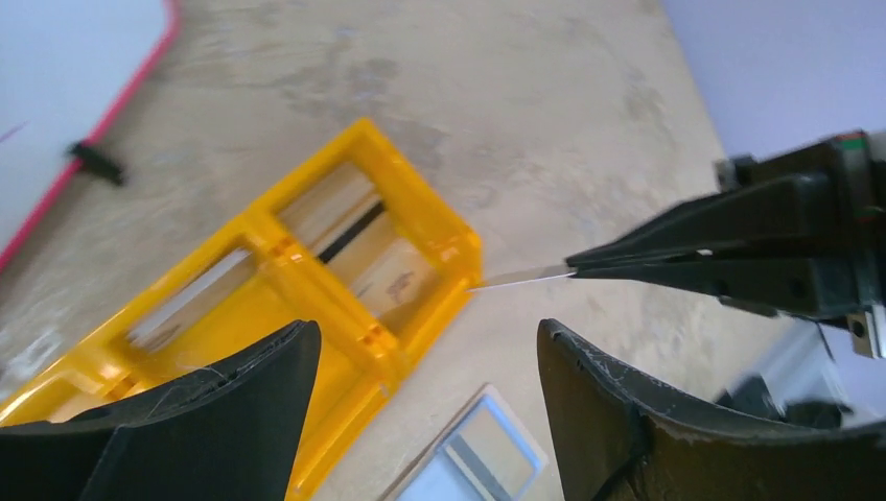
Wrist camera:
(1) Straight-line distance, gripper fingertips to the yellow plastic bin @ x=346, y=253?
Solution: Around 9.7 inches to the yellow plastic bin @ x=346, y=253.
